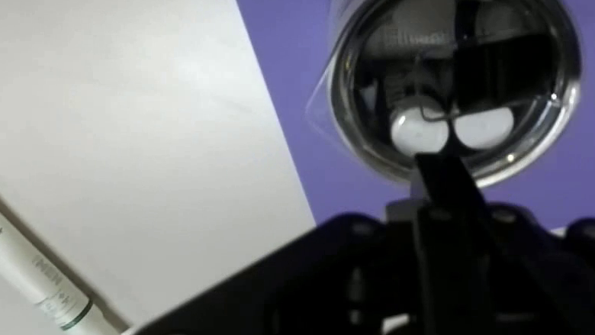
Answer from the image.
Input: Work out how far the white tube located at (x=20, y=260) is from the camera's viewpoint. I need it in cm.
Output: 35.3
Input: Pixel (x=320, y=110) vs pixel (x=152, y=156): is the first one nearer the camera? Return a boolean.
Output: True
Input: Does the camera see pixel (x=229, y=298) from a shorter distance than pixel (x=416, y=24)? Return a boolean.
Output: True
Input: Is pixel (x=332, y=201) at less than 10 cm from the camera? Return a boolean.
Output: False
Input: How far into the scene is pixel (x=384, y=198), counting from the camera? I need it in cm.
Output: 33.7
